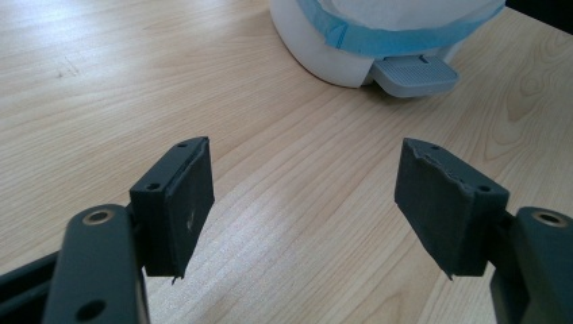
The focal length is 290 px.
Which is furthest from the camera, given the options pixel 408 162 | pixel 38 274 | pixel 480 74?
pixel 480 74

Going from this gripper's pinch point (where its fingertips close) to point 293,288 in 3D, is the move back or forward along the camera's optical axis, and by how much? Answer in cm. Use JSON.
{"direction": "forward", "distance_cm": 3.2}

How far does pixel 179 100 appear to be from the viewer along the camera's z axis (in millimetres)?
214

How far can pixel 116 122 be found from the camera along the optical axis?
0.635ft

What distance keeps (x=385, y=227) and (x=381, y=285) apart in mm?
35

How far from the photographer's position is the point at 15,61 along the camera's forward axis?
0.214 meters

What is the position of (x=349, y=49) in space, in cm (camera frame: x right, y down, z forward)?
(4.8, -8.5, 22.0)

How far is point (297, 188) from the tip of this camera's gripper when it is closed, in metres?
0.070

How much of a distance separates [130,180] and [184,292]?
0.239 feet

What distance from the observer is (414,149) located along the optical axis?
9.8 cm

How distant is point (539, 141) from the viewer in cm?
24.8

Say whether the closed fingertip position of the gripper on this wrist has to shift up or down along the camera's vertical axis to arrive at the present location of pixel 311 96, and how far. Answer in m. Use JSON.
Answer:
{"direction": "up", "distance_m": 0.060}

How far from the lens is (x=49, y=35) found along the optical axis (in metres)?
0.237

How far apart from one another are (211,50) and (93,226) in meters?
0.223

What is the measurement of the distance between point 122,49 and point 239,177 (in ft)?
0.528

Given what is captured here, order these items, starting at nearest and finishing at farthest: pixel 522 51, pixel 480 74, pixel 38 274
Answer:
pixel 38 274 → pixel 480 74 → pixel 522 51

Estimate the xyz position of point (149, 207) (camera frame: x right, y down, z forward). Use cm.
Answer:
(-3.4, 1.1, 7.2)

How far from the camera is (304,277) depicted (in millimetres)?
149

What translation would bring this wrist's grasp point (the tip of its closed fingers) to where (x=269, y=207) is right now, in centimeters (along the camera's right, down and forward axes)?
(-2.0, 2.0, 5.8)

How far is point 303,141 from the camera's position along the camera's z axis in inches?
8.13

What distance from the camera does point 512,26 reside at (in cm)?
39.8

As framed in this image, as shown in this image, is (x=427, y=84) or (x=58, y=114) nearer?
(x=58, y=114)

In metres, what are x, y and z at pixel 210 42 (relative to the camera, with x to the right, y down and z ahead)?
(-0.068, -0.109, 0.266)

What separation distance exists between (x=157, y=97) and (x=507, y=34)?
43.4cm

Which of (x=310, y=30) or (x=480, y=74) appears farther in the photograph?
(x=480, y=74)

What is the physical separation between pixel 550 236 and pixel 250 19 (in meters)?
0.307

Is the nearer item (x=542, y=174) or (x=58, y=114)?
(x=58, y=114)
